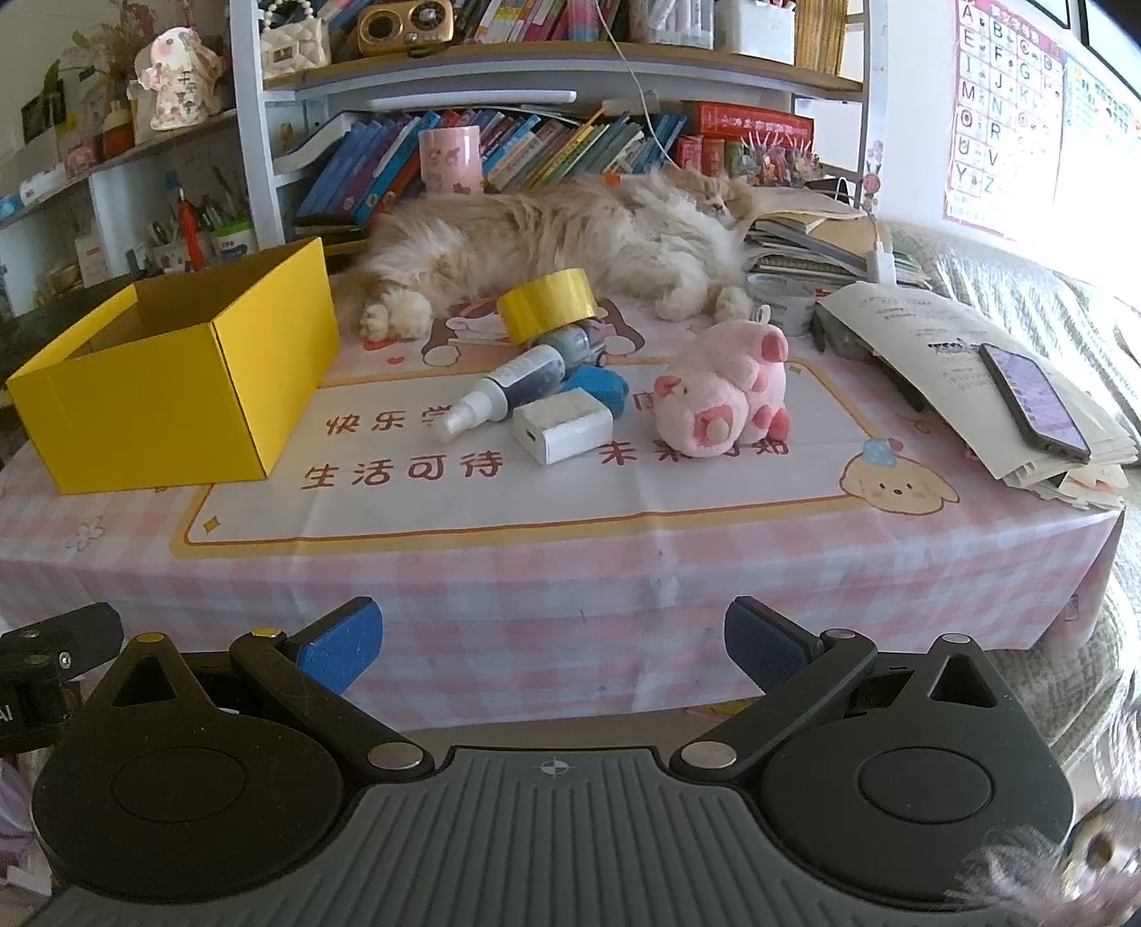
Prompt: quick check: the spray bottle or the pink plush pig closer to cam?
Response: pink plush pig

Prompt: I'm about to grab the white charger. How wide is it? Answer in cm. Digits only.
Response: 6.1

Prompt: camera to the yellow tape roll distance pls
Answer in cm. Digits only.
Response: 40.1

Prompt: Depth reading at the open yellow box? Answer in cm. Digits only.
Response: 27.4

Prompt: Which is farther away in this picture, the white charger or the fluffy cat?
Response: fluffy cat

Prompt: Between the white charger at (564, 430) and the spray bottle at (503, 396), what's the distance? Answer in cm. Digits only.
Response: 5.8

